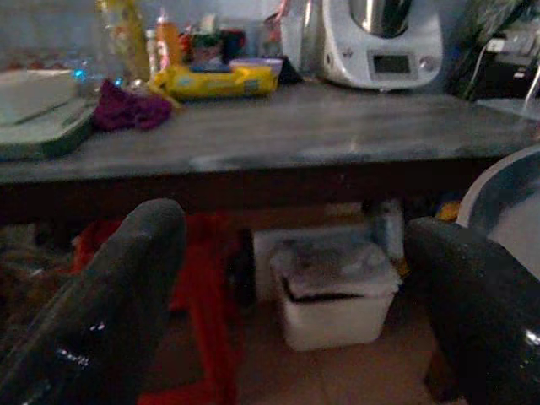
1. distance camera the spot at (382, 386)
88.8 centimeters
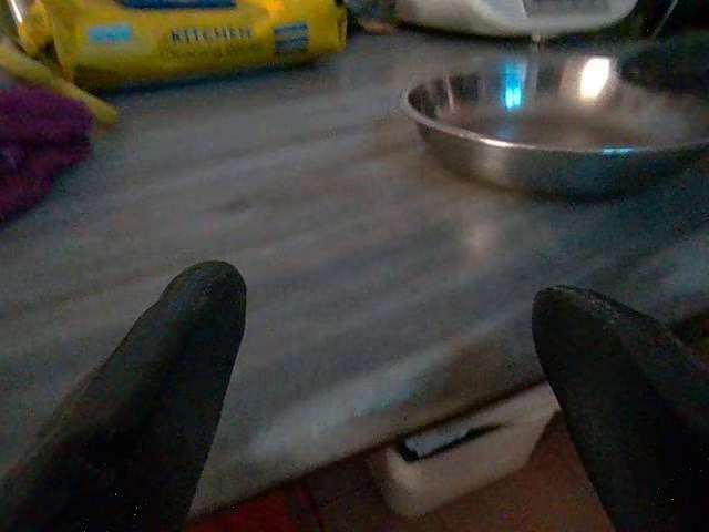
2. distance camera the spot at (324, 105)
29.9 centimeters
